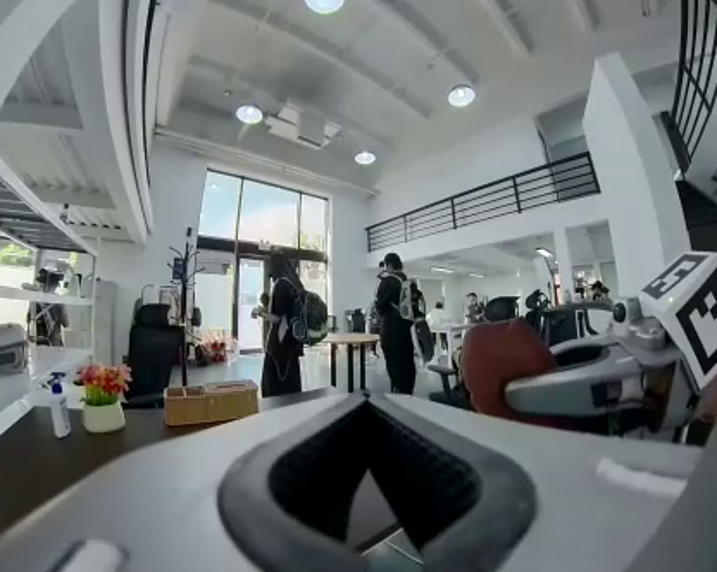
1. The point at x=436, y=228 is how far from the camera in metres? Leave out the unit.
5.84
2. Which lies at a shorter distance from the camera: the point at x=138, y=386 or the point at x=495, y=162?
point at x=138, y=386
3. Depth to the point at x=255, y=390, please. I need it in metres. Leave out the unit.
0.85
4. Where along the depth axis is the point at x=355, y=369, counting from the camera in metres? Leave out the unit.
3.69
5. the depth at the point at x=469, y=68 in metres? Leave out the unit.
4.06
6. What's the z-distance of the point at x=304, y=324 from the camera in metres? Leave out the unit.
2.05
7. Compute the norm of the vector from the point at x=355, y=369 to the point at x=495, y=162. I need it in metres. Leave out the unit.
4.87
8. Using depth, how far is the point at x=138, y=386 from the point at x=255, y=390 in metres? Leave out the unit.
1.31
